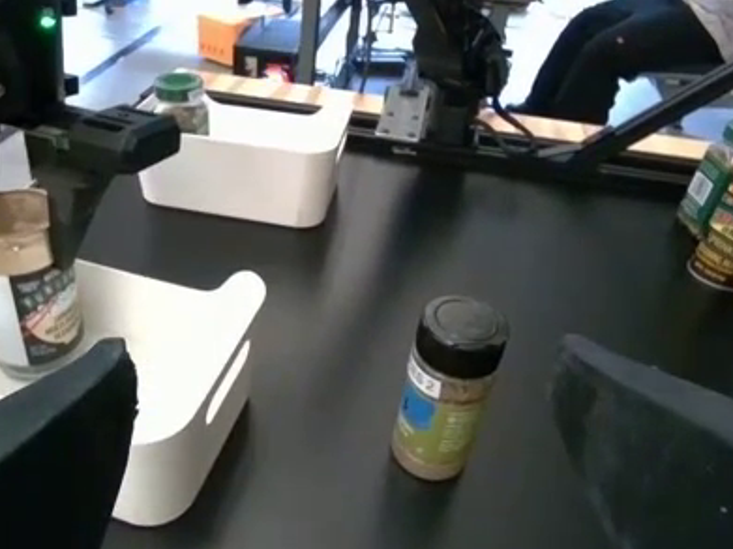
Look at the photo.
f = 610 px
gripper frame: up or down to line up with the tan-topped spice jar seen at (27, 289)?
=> down
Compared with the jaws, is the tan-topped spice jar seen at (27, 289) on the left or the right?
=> left
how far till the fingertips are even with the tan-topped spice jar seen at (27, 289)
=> 22.4 cm
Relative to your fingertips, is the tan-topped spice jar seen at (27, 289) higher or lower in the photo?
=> higher
